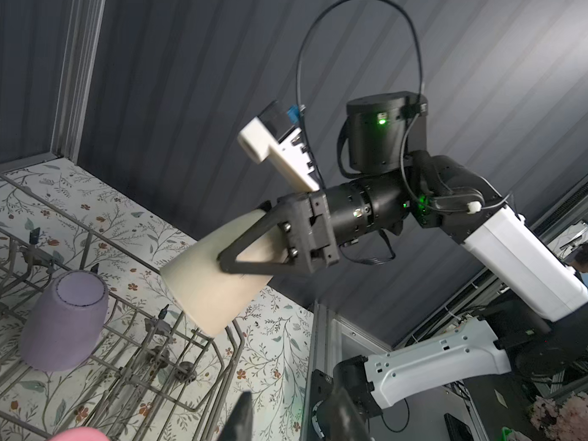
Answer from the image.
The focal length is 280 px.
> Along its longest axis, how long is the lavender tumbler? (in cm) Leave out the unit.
12.1
